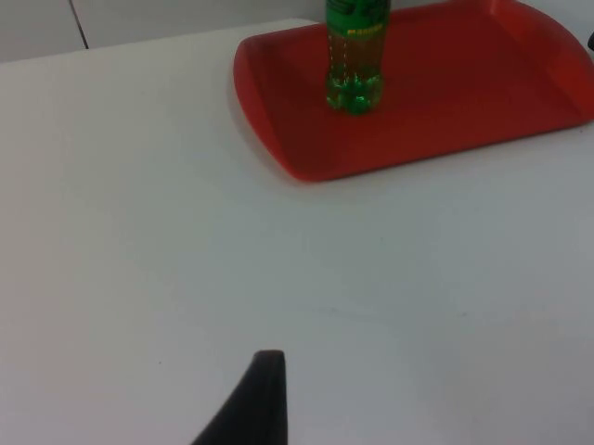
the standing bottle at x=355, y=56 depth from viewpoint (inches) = 22.2
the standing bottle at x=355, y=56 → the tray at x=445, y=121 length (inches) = 4.8
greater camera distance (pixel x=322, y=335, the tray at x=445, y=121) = tray at x=445, y=121
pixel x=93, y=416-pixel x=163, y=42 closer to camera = pixel x=93, y=416
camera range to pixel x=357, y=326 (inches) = 17.8
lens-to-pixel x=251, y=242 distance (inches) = 20.0
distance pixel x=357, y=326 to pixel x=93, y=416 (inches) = 8.1
